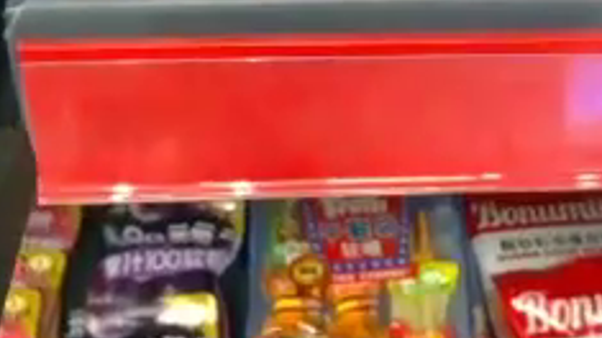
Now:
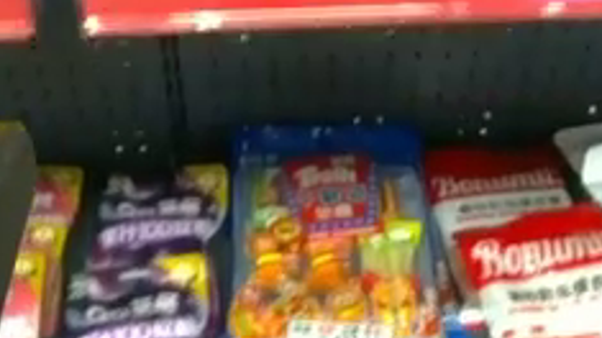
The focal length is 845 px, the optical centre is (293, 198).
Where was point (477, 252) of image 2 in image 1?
[520, 304]
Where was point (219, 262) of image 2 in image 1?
[232, 303]
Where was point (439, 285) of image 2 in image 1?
[476, 337]
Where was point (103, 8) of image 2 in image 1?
[59, 174]
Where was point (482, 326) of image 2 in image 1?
out of view
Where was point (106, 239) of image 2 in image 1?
[109, 269]
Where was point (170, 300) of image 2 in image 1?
out of view
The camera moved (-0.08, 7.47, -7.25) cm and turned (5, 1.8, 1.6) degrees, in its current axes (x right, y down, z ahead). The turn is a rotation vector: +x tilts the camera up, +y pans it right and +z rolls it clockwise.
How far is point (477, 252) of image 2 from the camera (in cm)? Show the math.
In image 1: (520, 304)
Lens distortion: small
With the camera's turn undone = (520, 304) rotated by (-5, -1.8, -1.6) degrees = (499, 373)
Parallax in y = 373 - 252 = 121 px
Pixels from centre = 373 - 198 = 175 px
Depth = (focal length · move down - pixels from centre · move ahead) / parallax = (845 · 7.47 - 175 · (-7.25)) / 121 = (6312.15 - (-1268.75)) / 121 = 7580.9 / 121 = 62.7 cm
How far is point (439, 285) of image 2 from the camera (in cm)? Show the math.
In image 1: (476, 337)
Lens distortion: small
With the camera's turn undone = (476, 337) rotated by (-5, -1.8, -1.6) degrees = (456, 408)
Parallax in y = 408 - 285 = 123 px
Pixels from centre = 408 - 198 = 210 px
Depth = (focal length · move down - pixels from centre · move ahead) / parallax = (845 · 7.47 - 210 · (-7.25)) / 123 = (6312.15 - (-1522.5)) / 123 = 7834.65 / 123 = 63.7 cm
